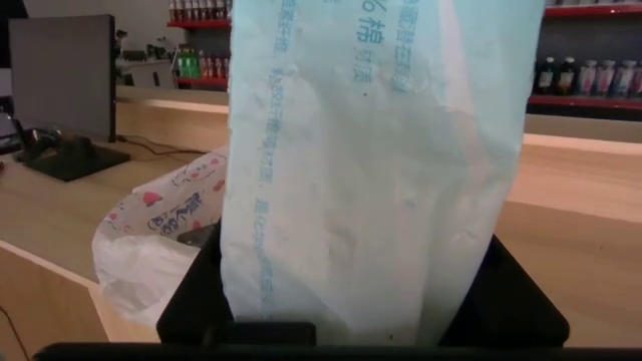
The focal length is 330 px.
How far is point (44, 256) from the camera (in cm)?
53.6
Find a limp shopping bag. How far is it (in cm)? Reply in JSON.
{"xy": [173, 206], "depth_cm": 54.7}
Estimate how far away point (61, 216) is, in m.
0.65
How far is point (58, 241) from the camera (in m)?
0.57
